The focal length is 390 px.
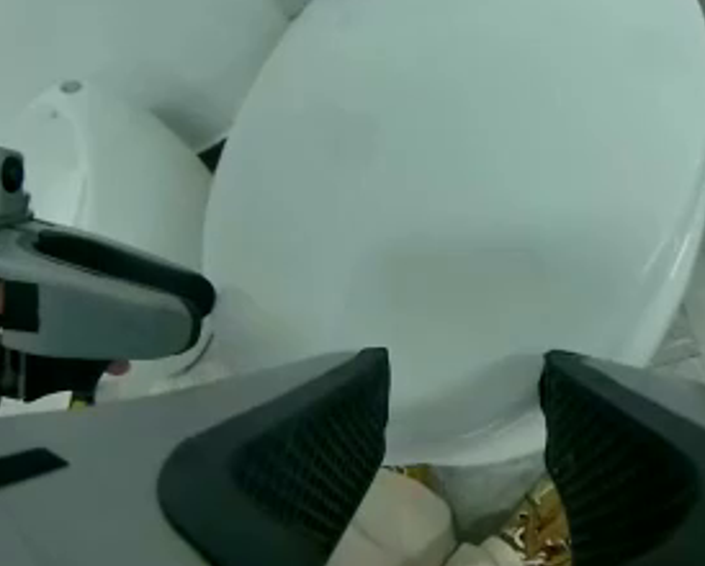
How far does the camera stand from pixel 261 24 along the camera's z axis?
83.0cm

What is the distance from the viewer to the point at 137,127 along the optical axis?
0.949 meters

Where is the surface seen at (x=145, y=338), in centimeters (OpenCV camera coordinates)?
(-8.6, 2.6, 16.9)

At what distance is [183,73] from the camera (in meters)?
1.009

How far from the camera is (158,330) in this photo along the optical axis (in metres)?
0.172

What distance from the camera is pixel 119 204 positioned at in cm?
84.0

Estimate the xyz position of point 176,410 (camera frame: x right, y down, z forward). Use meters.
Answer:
(-0.035, 0.026, 0.080)

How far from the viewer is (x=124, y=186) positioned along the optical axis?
866mm

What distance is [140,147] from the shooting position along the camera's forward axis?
3.081ft

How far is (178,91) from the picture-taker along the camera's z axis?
1.080 m

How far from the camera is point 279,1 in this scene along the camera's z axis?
763 millimetres
